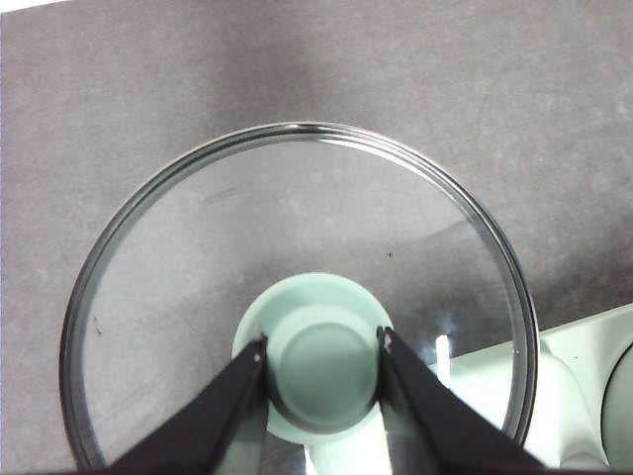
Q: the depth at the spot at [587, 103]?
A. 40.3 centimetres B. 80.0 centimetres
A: A. 40.3 centimetres
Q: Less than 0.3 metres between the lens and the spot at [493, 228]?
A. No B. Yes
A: B. Yes
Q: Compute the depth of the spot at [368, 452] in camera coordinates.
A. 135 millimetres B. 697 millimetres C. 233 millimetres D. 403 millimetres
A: C. 233 millimetres
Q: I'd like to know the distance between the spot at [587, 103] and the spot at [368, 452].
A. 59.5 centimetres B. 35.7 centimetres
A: B. 35.7 centimetres
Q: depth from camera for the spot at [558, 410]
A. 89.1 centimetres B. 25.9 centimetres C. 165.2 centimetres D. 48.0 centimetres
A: B. 25.9 centimetres
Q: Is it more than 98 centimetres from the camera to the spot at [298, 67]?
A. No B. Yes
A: A. No
